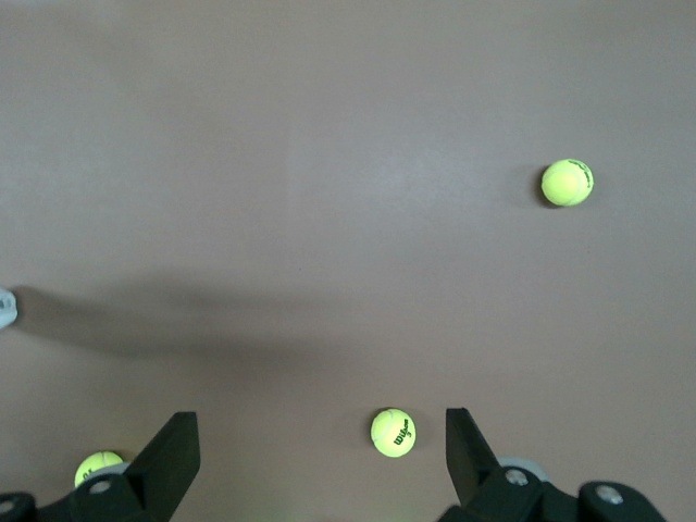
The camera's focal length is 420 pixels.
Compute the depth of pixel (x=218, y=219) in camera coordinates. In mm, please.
651 mm

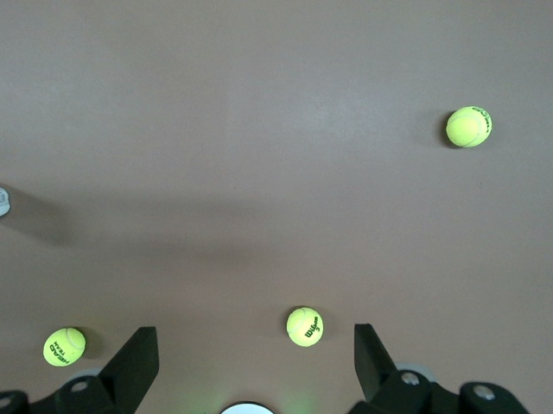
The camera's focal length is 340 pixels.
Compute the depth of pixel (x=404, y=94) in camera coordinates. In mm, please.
583 mm

